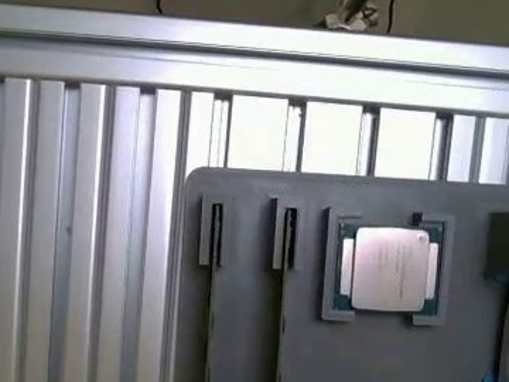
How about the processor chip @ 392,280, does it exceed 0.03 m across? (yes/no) Yes
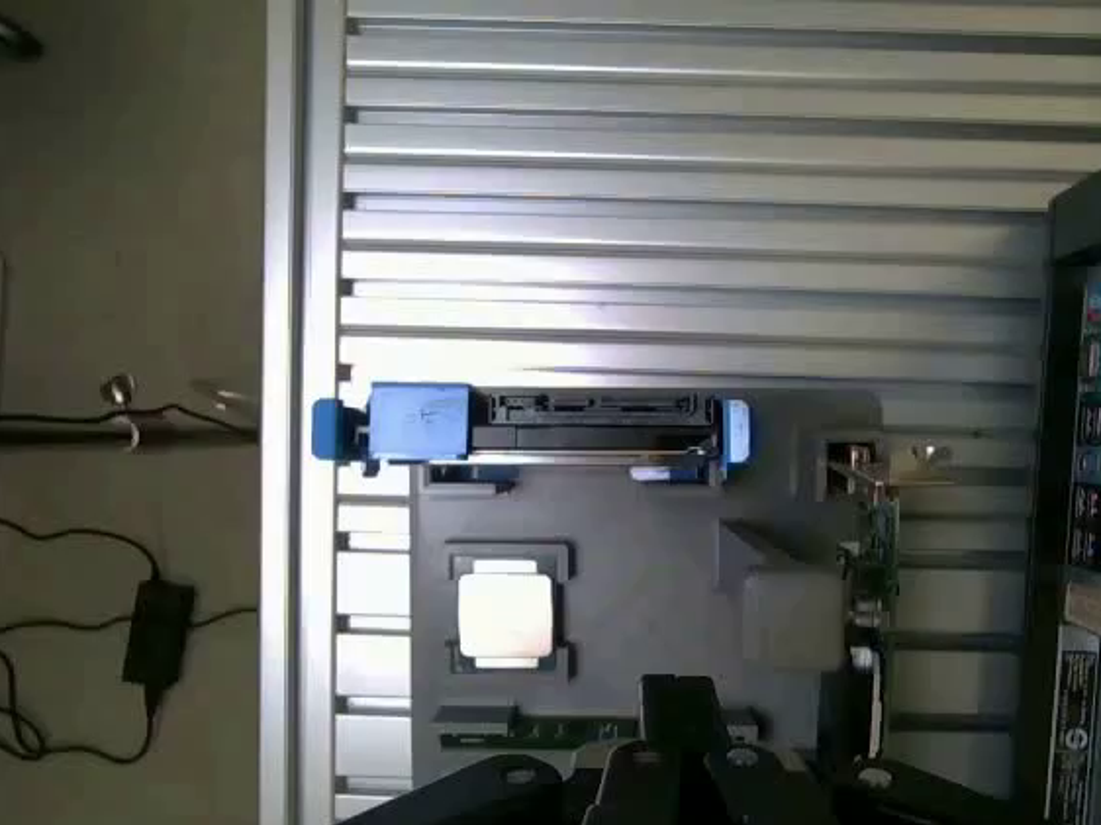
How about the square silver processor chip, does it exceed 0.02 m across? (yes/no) Yes
